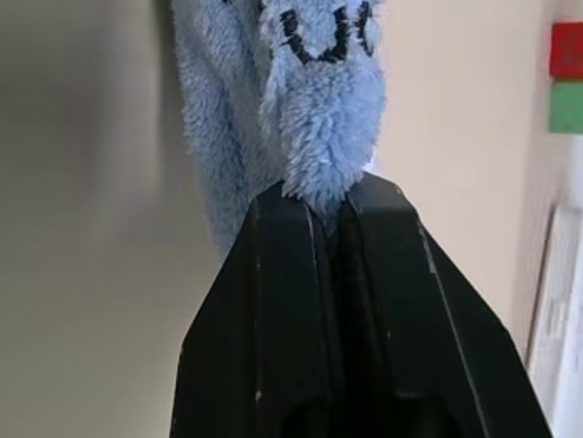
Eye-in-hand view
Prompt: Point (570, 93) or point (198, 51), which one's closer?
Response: point (198, 51)

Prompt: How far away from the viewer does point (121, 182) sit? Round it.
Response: approx. 12 centimetres

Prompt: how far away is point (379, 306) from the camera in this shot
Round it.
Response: approx. 7 centimetres

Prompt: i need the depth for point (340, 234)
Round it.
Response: approx. 8 centimetres

